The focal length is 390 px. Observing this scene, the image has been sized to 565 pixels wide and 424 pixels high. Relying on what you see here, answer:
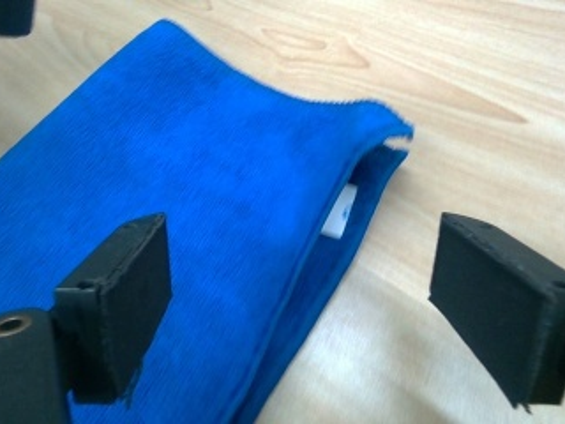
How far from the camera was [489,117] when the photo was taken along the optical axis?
0.166m

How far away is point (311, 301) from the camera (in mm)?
132

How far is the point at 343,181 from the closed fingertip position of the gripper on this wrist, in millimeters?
36

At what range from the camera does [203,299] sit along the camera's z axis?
134 mm

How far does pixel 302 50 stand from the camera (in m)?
0.195

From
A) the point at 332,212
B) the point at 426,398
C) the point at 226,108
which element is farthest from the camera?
the point at 226,108

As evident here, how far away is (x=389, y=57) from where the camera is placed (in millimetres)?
188

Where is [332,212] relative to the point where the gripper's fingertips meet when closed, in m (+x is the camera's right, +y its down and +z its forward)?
(0.014, -0.006, 0.033)

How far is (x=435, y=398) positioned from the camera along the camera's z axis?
4.63 inches

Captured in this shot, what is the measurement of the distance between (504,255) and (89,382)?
0.081 m

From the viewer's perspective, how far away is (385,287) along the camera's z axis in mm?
135

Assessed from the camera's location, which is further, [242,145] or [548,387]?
[242,145]

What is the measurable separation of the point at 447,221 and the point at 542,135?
3.98 inches

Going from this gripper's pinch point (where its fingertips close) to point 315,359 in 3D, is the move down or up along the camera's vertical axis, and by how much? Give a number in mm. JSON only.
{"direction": "down", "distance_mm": 42}

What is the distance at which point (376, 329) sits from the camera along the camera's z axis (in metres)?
0.128

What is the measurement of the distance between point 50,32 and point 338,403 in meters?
0.249

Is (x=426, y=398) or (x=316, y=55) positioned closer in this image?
(x=426, y=398)

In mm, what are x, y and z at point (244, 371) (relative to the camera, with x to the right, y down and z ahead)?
(-12, 51, 122)

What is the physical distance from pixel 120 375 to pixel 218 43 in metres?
0.180

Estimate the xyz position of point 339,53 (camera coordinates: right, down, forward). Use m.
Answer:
(0.028, -0.079, 0.191)

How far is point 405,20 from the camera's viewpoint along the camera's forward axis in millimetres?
199

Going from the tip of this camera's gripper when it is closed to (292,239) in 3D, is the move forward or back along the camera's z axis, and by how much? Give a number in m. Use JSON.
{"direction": "forward", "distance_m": 0.029}

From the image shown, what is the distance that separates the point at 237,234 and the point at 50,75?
14.9 centimetres

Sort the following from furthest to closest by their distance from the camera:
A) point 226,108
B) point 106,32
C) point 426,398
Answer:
point 106,32 > point 226,108 > point 426,398

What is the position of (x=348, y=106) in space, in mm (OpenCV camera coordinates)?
(27, -42, 156)
